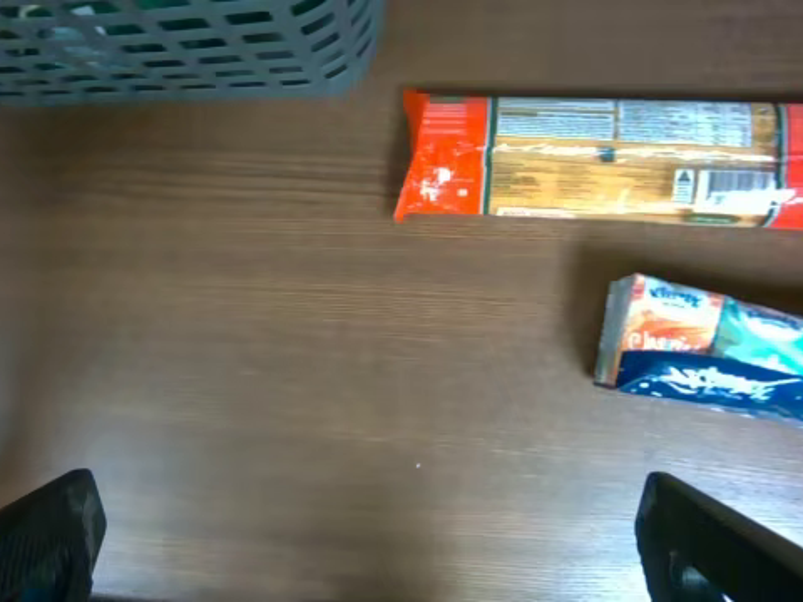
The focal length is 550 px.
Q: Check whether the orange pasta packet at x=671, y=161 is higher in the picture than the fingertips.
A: Yes.
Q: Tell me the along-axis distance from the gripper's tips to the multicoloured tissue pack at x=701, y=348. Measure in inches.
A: 8.0 in forward.
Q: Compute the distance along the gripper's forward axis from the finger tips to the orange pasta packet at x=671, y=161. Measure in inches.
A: That'd be 11.2 in.
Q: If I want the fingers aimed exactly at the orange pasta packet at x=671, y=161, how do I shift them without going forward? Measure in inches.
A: The offset is 7.5 in to the right and 0.3 in up.
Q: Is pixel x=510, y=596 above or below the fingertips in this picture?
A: In the picture, pixel x=510, y=596 is below the fingertips.
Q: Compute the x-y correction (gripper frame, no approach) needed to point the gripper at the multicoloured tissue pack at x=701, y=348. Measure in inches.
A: Aligning the claw with the multicoloured tissue pack at x=701, y=348 in the gripper's frame takes 7.5 in to the right and 3.3 in down.
